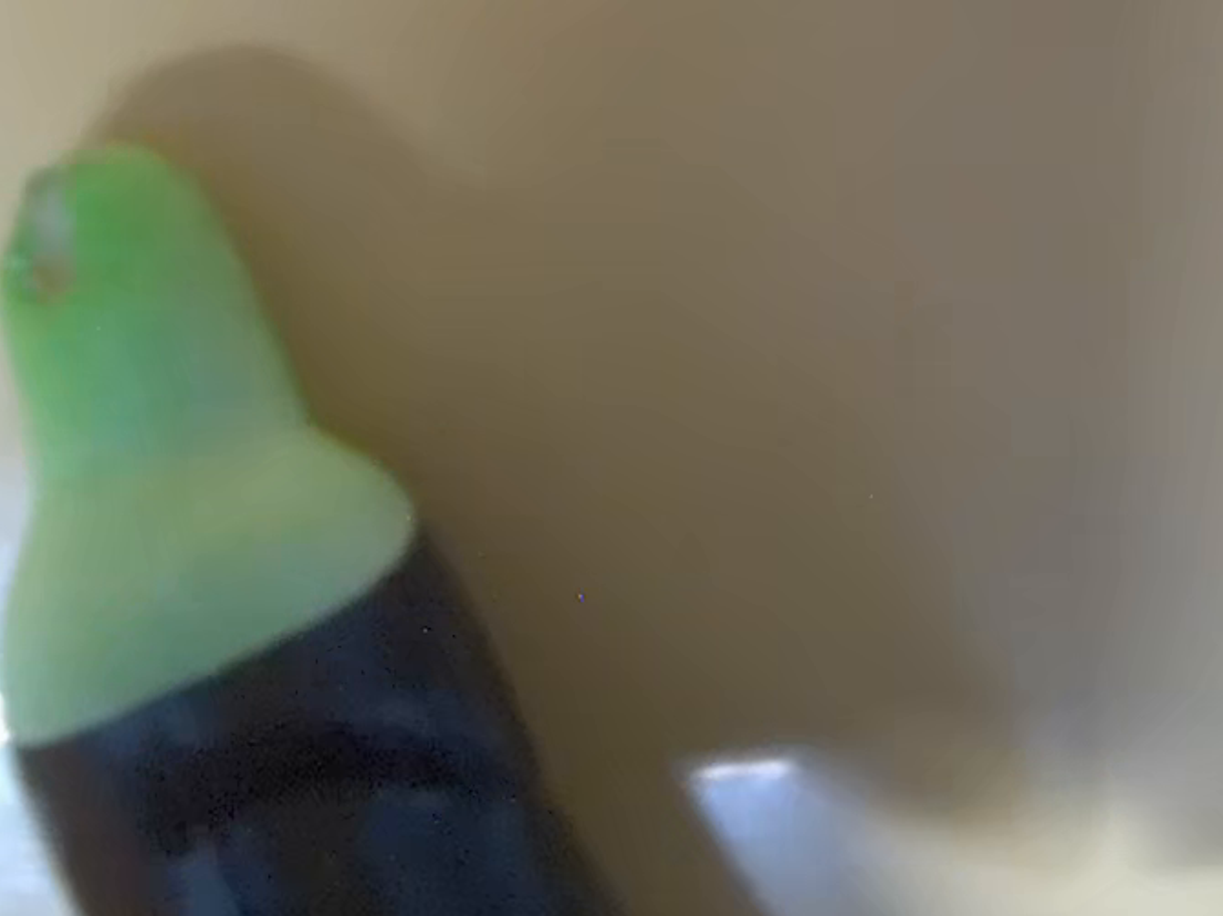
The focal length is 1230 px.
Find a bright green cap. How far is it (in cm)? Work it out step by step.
Position in the image: (132, 387)
Opposite edges: (7, 246), (234, 660)
Apparent span = √((234 - 7)² + (660 - 246)²) = 472 px
True span ≈ 2.9 cm
Depth = focal length × true span / apparent span = 1230 × 2.9 / 472 = 7.6 cm
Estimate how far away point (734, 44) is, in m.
0.08
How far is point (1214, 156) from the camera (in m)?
0.09
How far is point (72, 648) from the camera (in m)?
0.07
